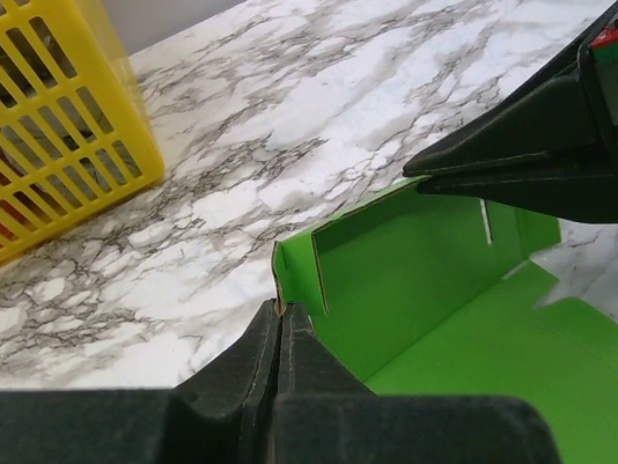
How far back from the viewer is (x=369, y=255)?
20.2cm

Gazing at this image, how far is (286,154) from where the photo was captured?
0.39m

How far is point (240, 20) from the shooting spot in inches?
22.48

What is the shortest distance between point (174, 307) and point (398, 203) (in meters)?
0.19

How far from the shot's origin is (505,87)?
368mm

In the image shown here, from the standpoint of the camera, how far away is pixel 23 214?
14.40 inches

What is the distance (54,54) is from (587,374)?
36.5 cm

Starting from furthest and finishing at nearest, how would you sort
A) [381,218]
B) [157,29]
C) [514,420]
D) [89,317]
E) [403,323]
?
[157,29] > [89,317] > [403,323] > [381,218] > [514,420]

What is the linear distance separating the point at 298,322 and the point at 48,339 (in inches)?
11.52

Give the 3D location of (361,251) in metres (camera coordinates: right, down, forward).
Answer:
(0.023, 0.009, 0.200)

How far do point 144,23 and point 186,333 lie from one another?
458 millimetres

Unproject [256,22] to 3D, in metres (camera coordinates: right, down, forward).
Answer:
(-0.063, -0.251, 0.555)

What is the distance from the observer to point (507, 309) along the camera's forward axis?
0.25 m

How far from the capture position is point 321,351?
0.10 m

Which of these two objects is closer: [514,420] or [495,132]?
[514,420]

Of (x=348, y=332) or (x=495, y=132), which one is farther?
(x=348, y=332)

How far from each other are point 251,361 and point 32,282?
14.15 inches

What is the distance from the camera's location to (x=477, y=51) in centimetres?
40.7

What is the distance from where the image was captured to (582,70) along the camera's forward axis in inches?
4.92

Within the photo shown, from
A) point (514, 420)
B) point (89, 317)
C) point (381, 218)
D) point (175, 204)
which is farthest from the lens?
point (175, 204)

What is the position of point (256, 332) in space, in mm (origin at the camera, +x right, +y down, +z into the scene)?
(-13, 25, 110)

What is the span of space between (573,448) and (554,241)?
0.12m
